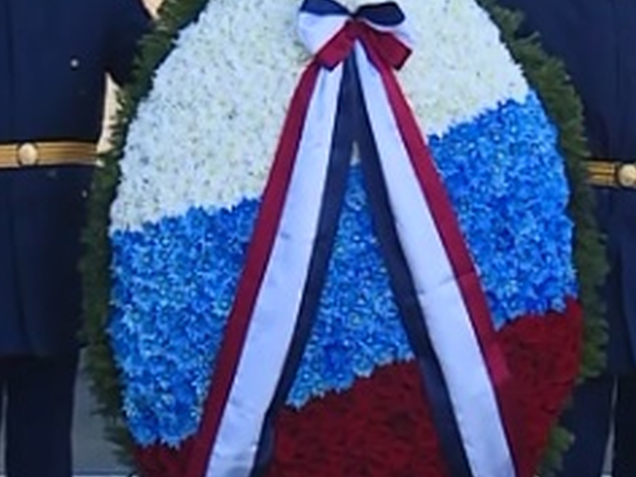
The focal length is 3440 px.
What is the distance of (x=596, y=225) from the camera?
7739 mm

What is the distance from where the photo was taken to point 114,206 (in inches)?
296

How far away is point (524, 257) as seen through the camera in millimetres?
7533

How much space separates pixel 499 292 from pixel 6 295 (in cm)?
111

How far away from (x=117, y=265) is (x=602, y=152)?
1163 mm

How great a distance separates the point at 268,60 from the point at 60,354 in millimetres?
857

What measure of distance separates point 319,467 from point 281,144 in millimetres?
703

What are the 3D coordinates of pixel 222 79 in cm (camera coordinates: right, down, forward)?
(-21, -35, 750)

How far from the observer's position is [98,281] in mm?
7537

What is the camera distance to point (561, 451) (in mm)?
7654

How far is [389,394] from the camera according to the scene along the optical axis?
7448 mm

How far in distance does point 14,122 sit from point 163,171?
0.49 meters

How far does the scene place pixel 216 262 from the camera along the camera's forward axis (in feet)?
24.4

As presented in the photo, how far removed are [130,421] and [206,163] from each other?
1.99ft

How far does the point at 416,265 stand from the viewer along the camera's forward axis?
744cm

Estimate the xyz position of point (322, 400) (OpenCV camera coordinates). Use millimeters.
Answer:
(8, 349, 7443)

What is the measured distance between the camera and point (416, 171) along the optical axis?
7422 millimetres

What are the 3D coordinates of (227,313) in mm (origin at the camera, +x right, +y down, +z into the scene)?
(-195, 163, 7427)
